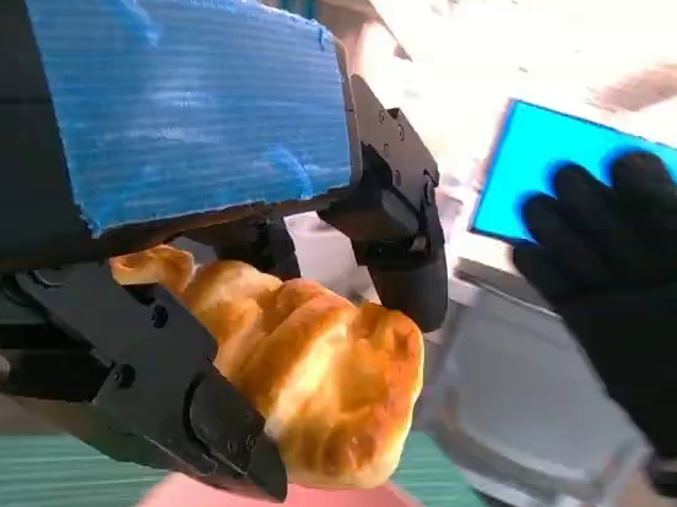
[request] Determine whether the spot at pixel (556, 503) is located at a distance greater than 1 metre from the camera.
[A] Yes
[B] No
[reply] [A] Yes
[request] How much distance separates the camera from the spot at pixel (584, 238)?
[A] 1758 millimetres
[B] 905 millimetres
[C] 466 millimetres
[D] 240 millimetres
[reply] [D] 240 millimetres
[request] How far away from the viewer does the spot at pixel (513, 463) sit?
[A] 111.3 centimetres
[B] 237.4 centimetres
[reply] [A] 111.3 centimetres
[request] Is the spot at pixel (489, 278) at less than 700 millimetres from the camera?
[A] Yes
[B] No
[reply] [B] No
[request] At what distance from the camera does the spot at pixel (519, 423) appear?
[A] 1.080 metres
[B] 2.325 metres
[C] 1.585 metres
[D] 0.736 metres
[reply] [A] 1.080 metres
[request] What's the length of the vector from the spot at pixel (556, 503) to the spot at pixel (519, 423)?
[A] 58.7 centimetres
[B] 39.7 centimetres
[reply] [A] 58.7 centimetres
